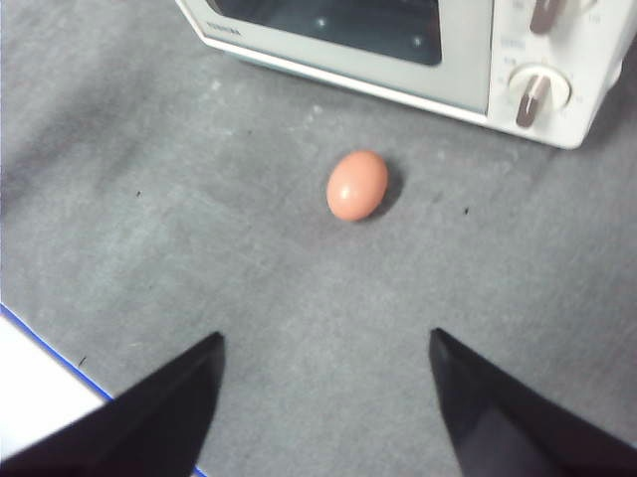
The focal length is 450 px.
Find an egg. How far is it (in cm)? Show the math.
Location: (356, 184)
Edge pixels: (341, 218), (374, 152)
Apparent span = √((374 - 341)² + (218 - 152)²) = 74 px
Physical span ≈ 5.7 cm
Depth = focal length · physical span / apparent span = 450 · 5.7 / 74 = 34.7 cm
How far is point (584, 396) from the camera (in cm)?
26.9
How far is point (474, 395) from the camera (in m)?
0.09
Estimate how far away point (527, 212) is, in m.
0.32
